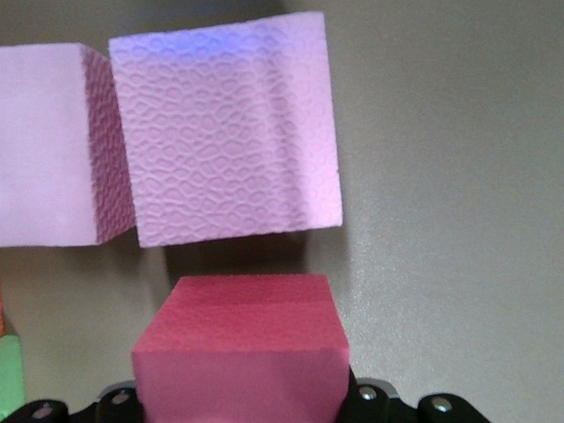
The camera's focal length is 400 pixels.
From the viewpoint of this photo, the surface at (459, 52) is 17 centimetres away.
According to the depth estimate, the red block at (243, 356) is 10 centimetres from the camera.
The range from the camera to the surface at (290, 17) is 11 centimetres.
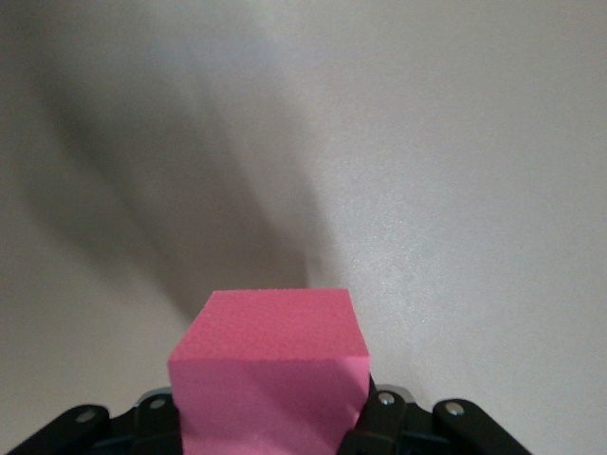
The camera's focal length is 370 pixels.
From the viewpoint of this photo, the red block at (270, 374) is 10 centimetres away.
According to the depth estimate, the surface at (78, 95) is 19 centimetres from the camera.
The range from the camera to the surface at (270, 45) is 19 centimetres.
